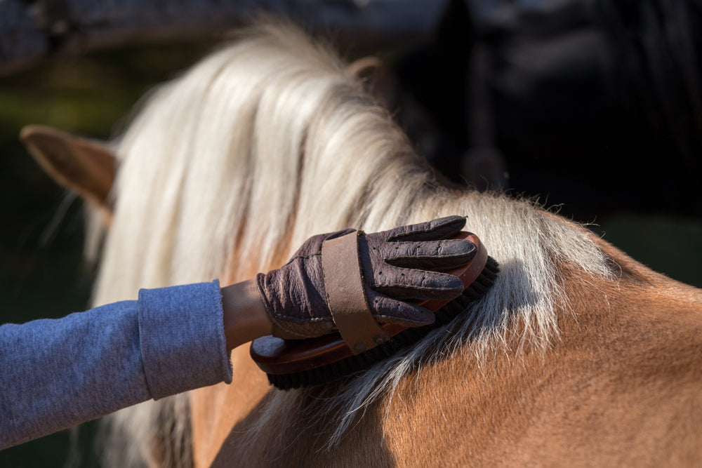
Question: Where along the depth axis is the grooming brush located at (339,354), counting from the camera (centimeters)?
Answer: 56.7 centimeters

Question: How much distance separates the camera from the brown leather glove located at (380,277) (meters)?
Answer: 0.532 meters

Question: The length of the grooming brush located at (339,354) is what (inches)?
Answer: 7.5 inches

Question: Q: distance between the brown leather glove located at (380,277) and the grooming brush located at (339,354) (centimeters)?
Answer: 7.5 centimeters

